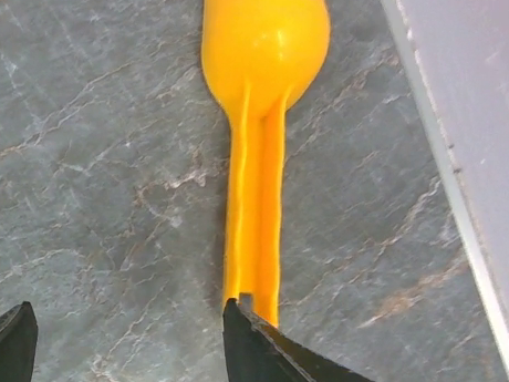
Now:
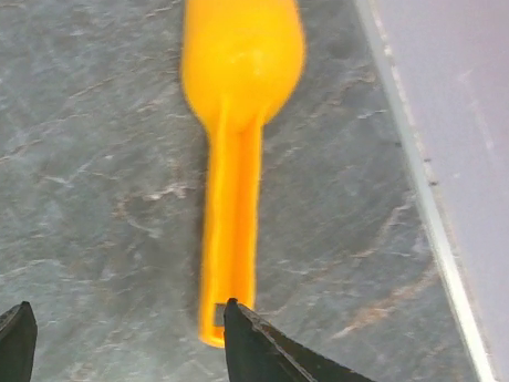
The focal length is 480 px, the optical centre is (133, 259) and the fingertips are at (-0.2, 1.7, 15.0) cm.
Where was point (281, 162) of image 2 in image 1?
[304, 148]
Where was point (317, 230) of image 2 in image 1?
[341, 218]
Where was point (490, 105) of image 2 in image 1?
out of view
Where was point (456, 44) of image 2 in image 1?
[482, 26]
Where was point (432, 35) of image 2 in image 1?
[456, 17]
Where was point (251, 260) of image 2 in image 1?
[276, 249]
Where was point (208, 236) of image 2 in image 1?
[231, 224]
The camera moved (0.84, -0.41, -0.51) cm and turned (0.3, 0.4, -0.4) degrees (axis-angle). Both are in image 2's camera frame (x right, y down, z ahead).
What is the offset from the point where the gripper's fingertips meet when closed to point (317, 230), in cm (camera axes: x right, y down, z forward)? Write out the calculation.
In image 1: (341, 218)
Lens distortion: small
With the camera's turn undone = (341, 218) rotated by (-0.3, -0.4, 0.4) degrees = (337, 222)
Shift in x = 337 − 317 = 20 px
Pixels from centre = 337 − 133 = 204 px
Depth = (focal length × move right − pixels from centre × move ahead) ÷ shift = (480 × 0.84 − 204 × (-0.51)) ÷ 20 = (403.2 − (-104.04)) ÷ 20 = 507.24 ÷ 20 = 25.4 cm
Right of the camera = (x − centre x) × depth ÷ focal length = (317 − 133) × 25.4 ÷ 480 = 9.7 cm
Down from the camera = (y − centre y) × depth ÷ focal length = (230 − 259) × 25.4 ÷ 480 = -1.5 cm
Offset = (right, down, depth) − fingertips = (9.7, -1.5, 25.4) − (-0.2, 1.7, 15.0) = (9.9, -3.2, 10.4) cm
Between the fingers? no
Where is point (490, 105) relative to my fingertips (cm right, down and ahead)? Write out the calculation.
In image 1: out of view, so can't triangulate
Depth by eye ≈ 24.3 cm
Right of the camera ≈ 18.3 cm
Down from the camera ≈ -7.9 cm
Offset = (right, down, depth) − fingertips = (18.3, -7.9, 24.3) − (-0.2, 1.7, 15.0) = (18.5, -9.6, 9.3) cm
Between the fingers? no
